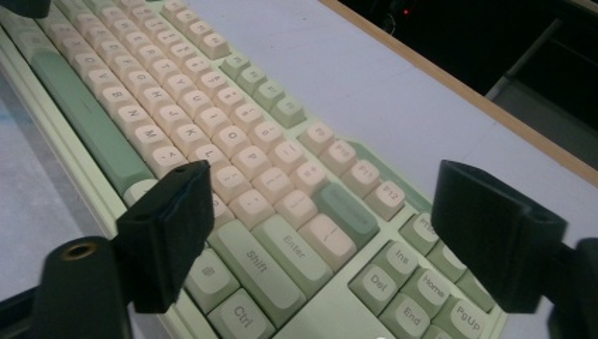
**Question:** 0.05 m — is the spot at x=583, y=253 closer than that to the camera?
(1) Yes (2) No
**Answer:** 2

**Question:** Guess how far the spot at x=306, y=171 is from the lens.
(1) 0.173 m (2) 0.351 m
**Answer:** 1

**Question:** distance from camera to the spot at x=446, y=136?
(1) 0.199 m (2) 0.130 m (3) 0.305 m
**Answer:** 3

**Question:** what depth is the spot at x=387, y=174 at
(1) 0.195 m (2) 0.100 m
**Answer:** 1

